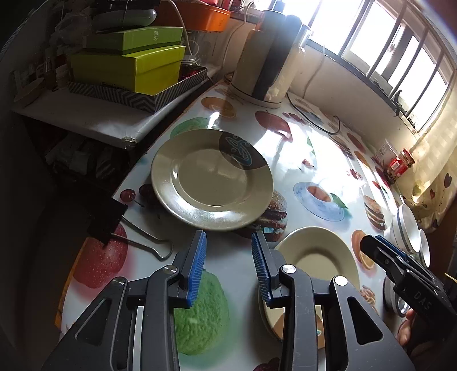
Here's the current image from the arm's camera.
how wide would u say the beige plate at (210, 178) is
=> Roughly 14.5cm.
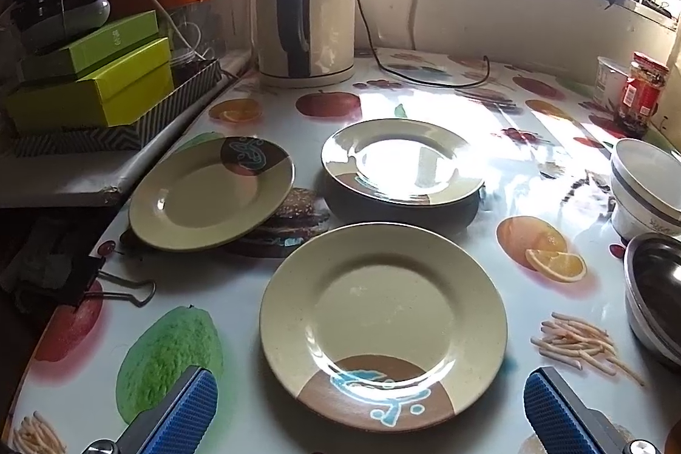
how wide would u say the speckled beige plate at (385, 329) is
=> Roughly 14.6cm.
